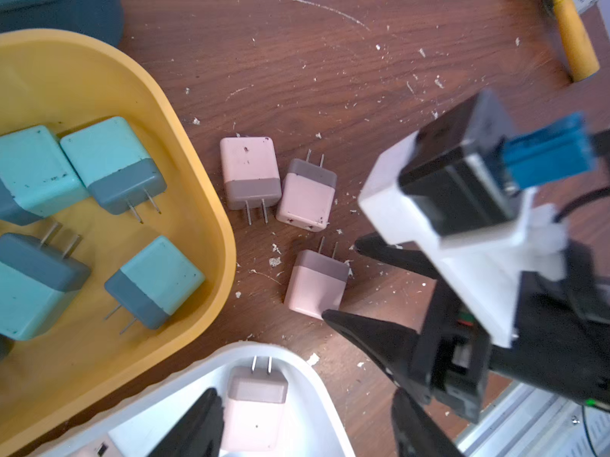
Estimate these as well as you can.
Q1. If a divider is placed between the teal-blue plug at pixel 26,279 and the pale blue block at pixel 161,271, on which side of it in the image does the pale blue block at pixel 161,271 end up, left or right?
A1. right

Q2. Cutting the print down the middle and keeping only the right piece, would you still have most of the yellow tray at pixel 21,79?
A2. no

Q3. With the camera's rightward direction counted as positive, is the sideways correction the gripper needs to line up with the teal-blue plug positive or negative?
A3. negative

